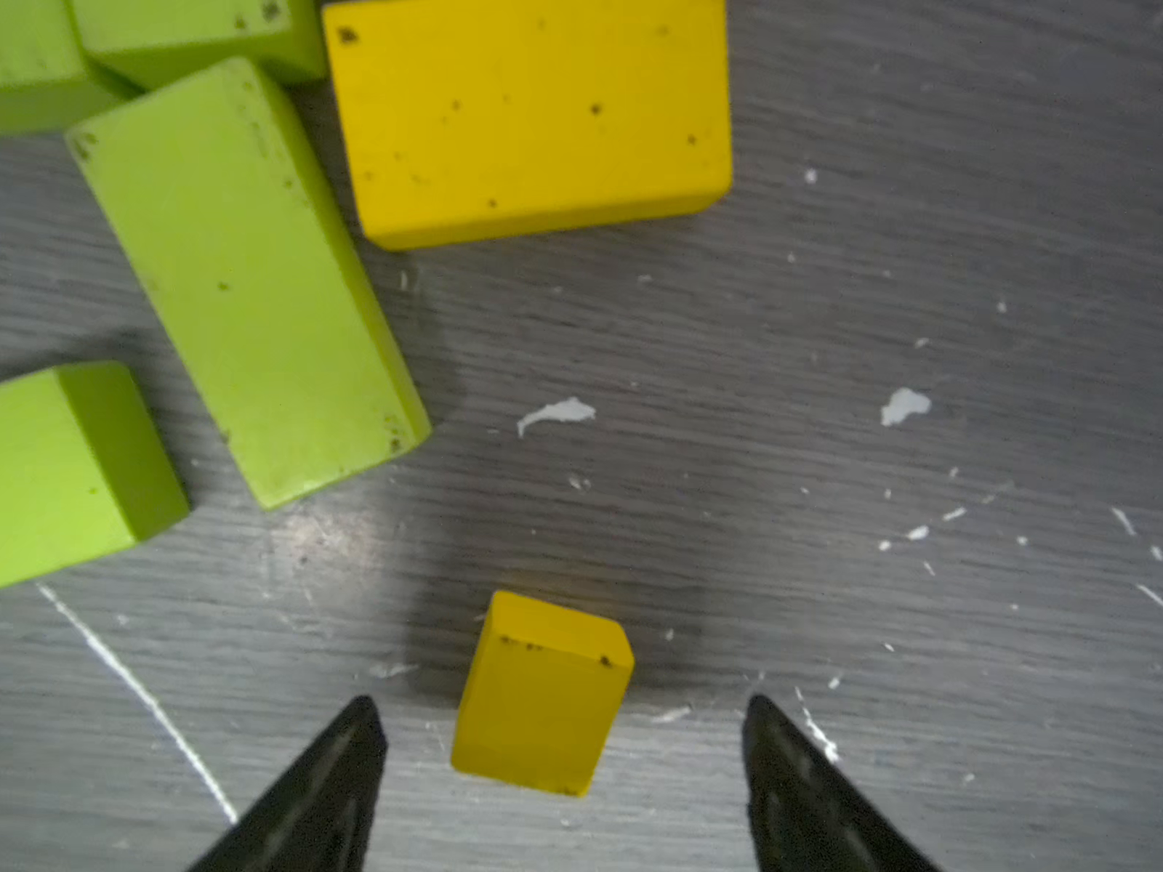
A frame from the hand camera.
Q: Which object has the greater depth, the wider yellow brick seen at (530, 122) or the dark grey wood-grain tabletop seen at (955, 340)?
A: The dark grey wood-grain tabletop is the farther one.
Q: the small block how wide
Report lengths in meters.
A: Close to 0.030 m.
Q: If you measured straight from the dark grey wood-grain tabletop to the long lime green brick seen at (246, 278) with a ruler, what would you get? Report lengths in meters.
A: Somewhere around 0.134 m.
Q: Along the viewing direction, how far away is the long lime green brick seen at (246, 278)? Report lengths in meters.
A: Close to 0.078 m.
